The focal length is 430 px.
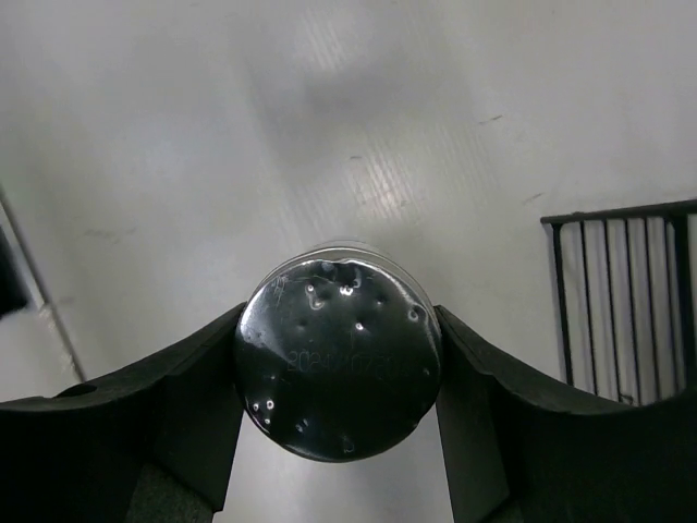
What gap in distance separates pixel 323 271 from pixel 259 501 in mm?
308

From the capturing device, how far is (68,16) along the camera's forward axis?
1.075 ft

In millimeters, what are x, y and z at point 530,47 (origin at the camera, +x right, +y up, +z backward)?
(124, 152, -305)

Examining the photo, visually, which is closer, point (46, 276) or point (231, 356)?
point (231, 356)

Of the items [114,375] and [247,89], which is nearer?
[114,375]

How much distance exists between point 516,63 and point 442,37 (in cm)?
5.7

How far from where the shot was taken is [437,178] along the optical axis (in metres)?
0.316

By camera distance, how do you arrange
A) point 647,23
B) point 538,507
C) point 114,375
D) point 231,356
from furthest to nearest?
1. point 647,23
2. point 231,356
3. point 114,375
4. point 538,507

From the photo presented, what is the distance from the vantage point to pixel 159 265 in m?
0.337

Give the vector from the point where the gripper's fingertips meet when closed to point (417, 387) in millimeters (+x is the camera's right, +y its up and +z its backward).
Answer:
(22, -16, 34)

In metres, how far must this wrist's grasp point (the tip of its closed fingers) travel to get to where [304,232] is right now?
0.184

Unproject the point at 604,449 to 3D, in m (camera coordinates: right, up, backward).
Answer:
(0.027, -0.021, -0.046)

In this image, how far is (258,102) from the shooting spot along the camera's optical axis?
322 millimetres

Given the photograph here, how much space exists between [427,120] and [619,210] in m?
0.152

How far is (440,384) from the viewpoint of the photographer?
11.6 cm

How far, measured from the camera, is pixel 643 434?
40mm

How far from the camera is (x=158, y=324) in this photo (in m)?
0.340

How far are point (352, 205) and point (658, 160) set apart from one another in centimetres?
22.3

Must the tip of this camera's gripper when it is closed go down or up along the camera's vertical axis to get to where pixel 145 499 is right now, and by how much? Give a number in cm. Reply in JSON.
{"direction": "down", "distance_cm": 2.3}

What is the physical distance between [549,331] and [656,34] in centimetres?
22.4

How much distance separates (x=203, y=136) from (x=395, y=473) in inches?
11.88

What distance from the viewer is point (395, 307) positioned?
11.6 cm

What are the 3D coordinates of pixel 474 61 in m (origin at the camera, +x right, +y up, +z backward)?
(0.084, 0.143, -0.309)

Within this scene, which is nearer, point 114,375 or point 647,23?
point 114,375

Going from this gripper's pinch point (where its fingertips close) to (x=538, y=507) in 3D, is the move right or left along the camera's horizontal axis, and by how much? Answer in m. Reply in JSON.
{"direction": "right", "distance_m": 0.032}

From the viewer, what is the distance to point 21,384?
1.149 ft

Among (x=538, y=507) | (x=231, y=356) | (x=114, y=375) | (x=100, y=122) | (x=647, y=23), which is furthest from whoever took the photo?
(x=100, y=122)
